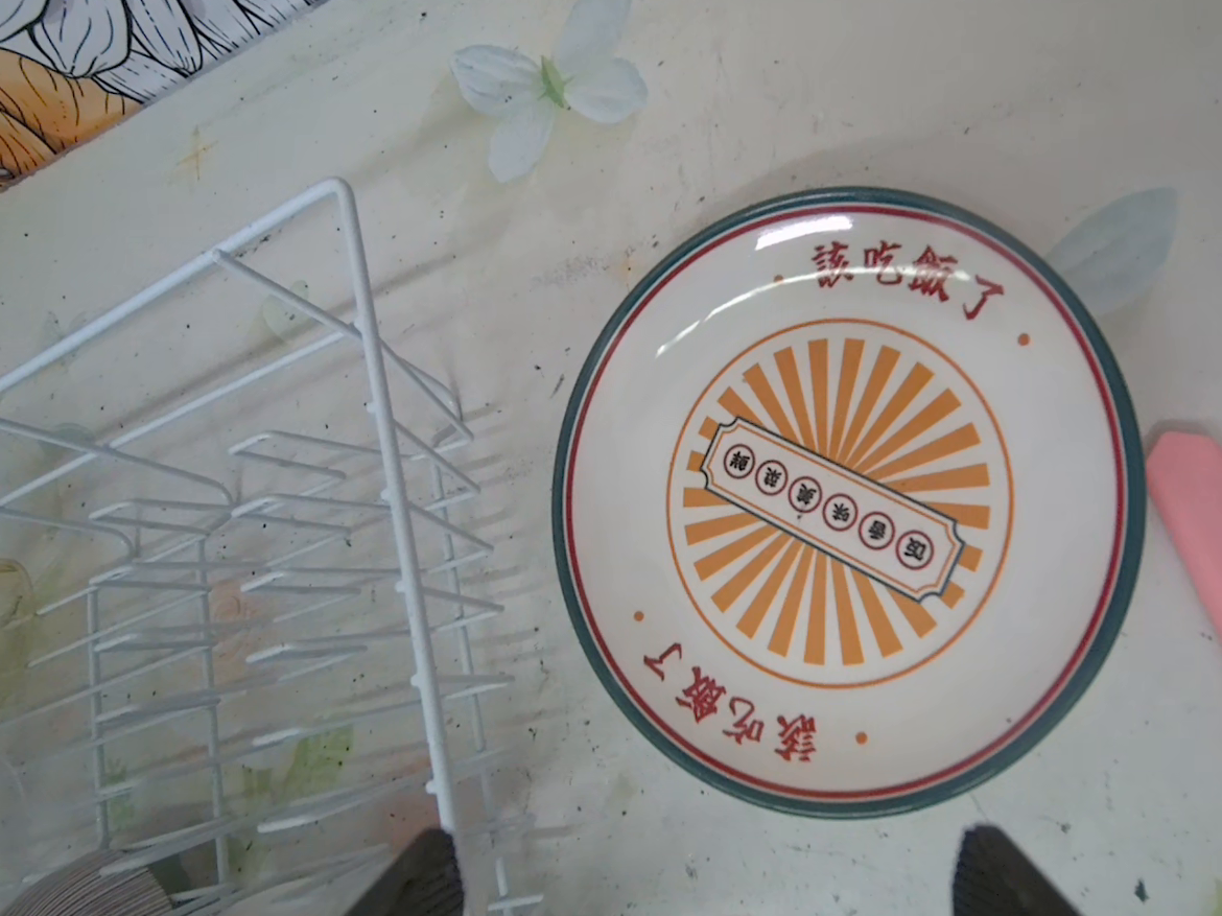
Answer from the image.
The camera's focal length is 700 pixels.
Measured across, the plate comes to twenty centimetres.
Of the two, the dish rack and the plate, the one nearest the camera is the plate.
